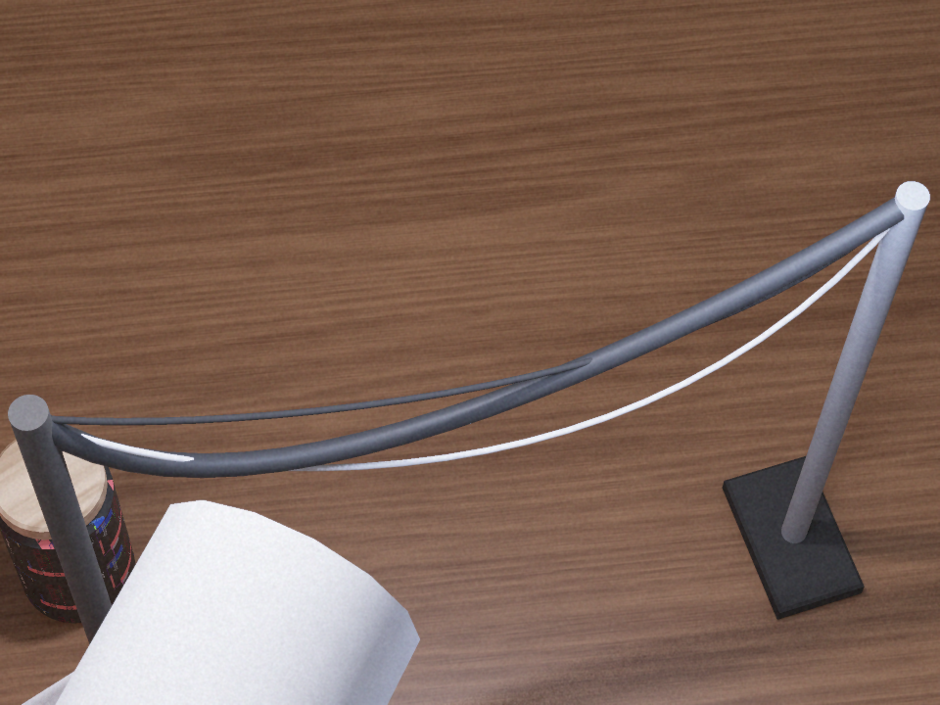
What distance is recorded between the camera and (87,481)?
130.5 cm

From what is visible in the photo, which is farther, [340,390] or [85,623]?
[340,390]

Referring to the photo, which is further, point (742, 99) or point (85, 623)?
point (742, 99)

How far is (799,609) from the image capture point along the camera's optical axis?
141.8 cm

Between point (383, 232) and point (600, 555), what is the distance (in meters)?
0.267

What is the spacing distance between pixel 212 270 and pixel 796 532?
415mm

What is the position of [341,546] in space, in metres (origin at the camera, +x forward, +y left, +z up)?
(1.441, 0.079, -0.119)

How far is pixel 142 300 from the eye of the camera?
4.980 ft

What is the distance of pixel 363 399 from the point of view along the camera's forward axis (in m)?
1.488

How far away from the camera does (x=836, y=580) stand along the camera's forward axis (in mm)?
1420

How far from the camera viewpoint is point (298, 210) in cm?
155.2

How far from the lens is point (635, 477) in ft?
4.809

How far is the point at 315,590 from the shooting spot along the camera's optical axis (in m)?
0.774

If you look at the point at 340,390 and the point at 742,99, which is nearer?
the point at 340,390

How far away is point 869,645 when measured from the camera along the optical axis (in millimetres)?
1417

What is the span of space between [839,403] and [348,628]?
54.5 centimetres

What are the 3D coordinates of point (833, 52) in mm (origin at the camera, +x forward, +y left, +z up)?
(1618, -251, 207)

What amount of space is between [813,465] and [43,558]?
0.439 m

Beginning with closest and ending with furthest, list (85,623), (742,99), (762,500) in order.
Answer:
1. (85,623)
2. (762,500)
3. (742,99)

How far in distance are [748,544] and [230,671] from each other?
0.725 m

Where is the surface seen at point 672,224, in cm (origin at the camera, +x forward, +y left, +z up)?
(155.1, -13.4, 8.5)

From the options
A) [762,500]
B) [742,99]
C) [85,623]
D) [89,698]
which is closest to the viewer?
[89,698]

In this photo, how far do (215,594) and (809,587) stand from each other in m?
0.713
